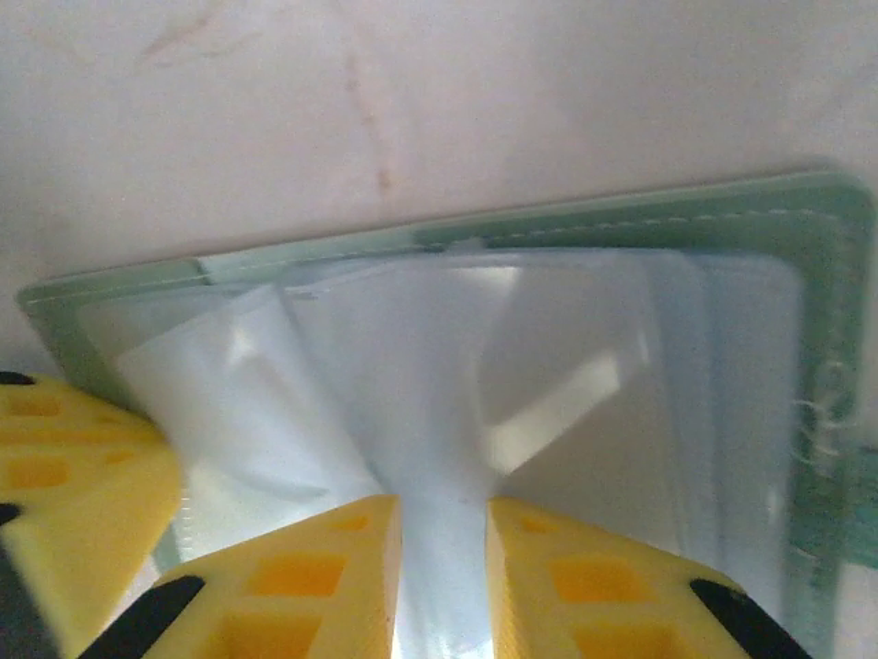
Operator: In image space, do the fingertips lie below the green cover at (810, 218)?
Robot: yes
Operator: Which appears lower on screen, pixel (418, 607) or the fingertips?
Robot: pixel (418, 607)
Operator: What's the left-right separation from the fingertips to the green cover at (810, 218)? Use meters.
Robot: 0.045 m to the right
